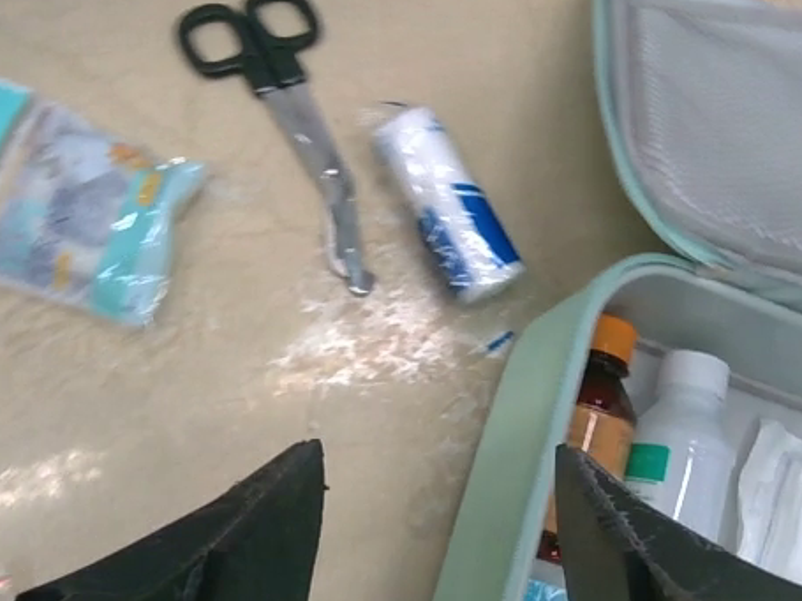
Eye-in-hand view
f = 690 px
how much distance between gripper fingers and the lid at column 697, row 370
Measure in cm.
approximately 17.2 centimeters

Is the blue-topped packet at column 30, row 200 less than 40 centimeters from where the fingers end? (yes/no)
yes

